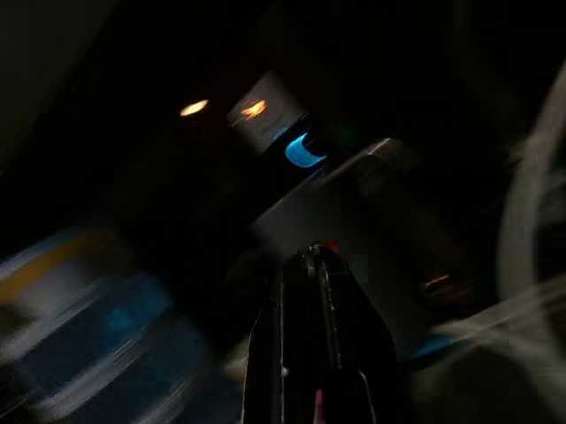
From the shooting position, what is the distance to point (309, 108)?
0.518 meters

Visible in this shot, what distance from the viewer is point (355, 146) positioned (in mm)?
463

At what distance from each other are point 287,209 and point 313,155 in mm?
96

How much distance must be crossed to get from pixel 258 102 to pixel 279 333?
52.7 centimetres

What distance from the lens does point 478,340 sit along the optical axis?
1.293 feet

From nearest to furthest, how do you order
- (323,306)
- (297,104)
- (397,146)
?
(323,306)
(397,146)
(297,104)

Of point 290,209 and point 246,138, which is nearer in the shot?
point 290,209

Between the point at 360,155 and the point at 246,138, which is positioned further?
the point at 246,138

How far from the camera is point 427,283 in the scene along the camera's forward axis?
0.471 metres

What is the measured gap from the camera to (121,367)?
57.6cm

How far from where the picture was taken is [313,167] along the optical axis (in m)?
0.494

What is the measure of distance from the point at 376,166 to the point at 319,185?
7.6cm

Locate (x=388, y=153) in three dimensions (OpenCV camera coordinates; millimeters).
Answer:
(132, -64, 438)

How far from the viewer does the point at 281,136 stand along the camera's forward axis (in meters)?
0.560

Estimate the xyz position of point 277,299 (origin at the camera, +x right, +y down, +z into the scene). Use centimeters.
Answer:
(-0.1, 2.1, 7.9)

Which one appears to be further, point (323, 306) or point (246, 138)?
point (246, 138)

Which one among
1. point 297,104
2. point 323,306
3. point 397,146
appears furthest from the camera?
point 297,104

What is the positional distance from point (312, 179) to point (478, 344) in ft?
0.871

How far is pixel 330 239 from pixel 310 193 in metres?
0.063

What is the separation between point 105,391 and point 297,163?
0.462 meters

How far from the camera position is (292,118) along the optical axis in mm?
535

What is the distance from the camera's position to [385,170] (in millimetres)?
454

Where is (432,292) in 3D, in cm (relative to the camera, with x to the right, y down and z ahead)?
(19.8, 11.4, 46.5)
